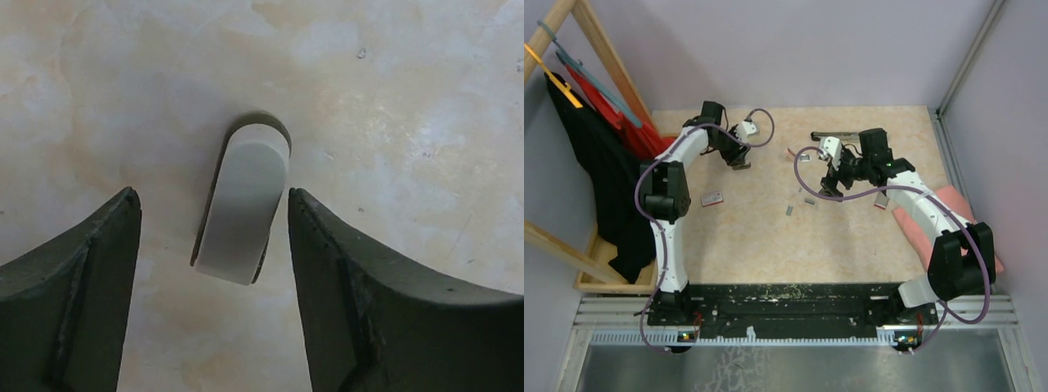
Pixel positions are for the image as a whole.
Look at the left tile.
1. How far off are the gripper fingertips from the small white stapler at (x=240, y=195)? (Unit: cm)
1.0
